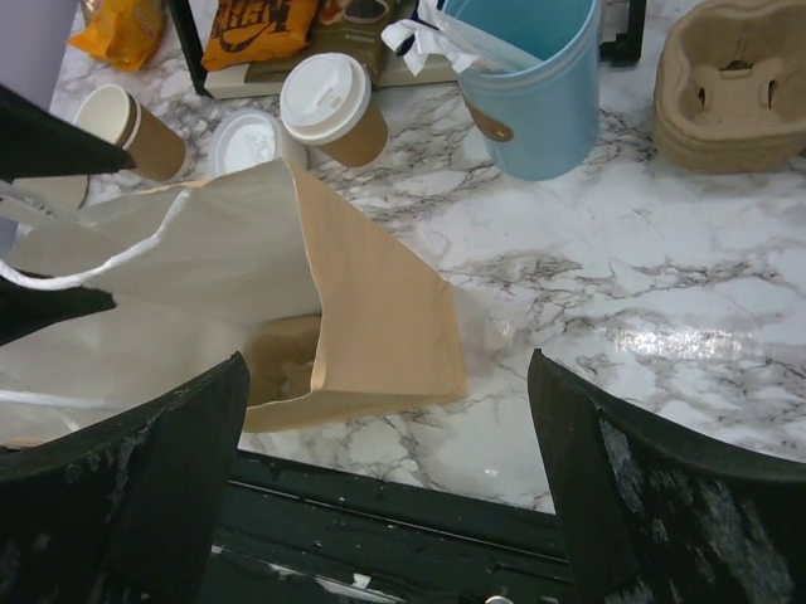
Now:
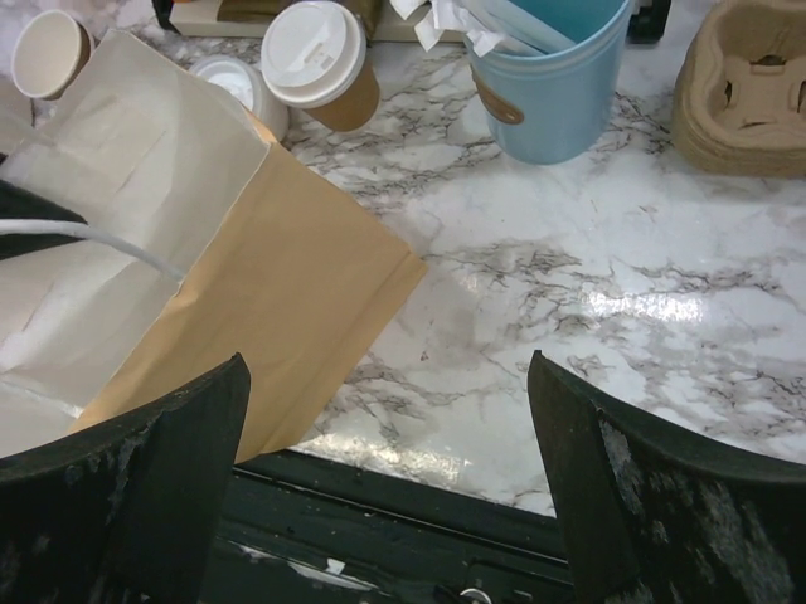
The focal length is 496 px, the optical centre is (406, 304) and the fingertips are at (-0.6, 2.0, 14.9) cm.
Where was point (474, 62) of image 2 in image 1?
[463, 88]
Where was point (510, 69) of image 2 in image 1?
[492, 88]
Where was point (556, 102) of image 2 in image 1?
[539, 116]
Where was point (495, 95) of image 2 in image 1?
[485, 115]
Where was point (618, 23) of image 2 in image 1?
[585, 35]
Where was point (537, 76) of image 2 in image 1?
[517, 91]
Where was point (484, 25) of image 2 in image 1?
[462, 49]
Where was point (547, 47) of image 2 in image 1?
[525, 67]
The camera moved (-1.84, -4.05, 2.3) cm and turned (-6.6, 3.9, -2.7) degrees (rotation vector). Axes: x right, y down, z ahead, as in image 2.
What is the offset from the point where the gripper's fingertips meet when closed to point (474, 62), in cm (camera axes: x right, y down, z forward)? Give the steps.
Same point in image 1: (463, 88)
Lens distortion: small
Corrected for the turn = (463, 88) rotated by (6.6, -3.9, 2.7) degrees = (443, 20)
Shift in y = 20 - 62 = -42 px
Pixels from centre = 20 - 304 = -284 px
Depth = (focal length * move down - pixels from centre * move ahead) / shift = (496 * (-4.05) - (-284) * 2.3) / (-42) = (-2008.8 - (-653.2)) / (-42) = -1355.6 / (-42) = 32.3 cm
Right of the camera ~ 4.5 cm
Down from the camera ~ -16.0 cm
Offset = (right, down, depth) - fingertips = (4.5, -16.0, 32.3) - (-0.6, 2.0, 14.9) = (5.1, -18.0, 17.4) cm
Is that point where the fingertips would close? no
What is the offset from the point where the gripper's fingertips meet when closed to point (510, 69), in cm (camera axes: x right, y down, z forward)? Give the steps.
Same point in image 1: (492, 88)
Lens distortion: small
Corrected for the turn = (492, 88) rotated by (6.6, -3.9, 2.7) degrees = (473, 23)
Shift in y = 23 - 69 = -46 px
Pixels from centre = 23 - 304 = -281 px
Depth = (focal length * move down - pixels from centre * move ahead) / shift = (496 * (-4.05) - (-281) * 2.3) / (-46) = (-2008.8 - (-646.3)) / (-46) = -1362.5 / (-46) = 29.6 cm
Right of the camera ~ 6.3 cm
Down from the camera ~ -14.2 cm
Offset = (right, down, depth) - fingertips = (6.3, -14.2, 29.6) - (-0.6, 2.0, 14.9) = (6.9, -16.2, 14.7) cm
Is that point where the fingertips would close? no
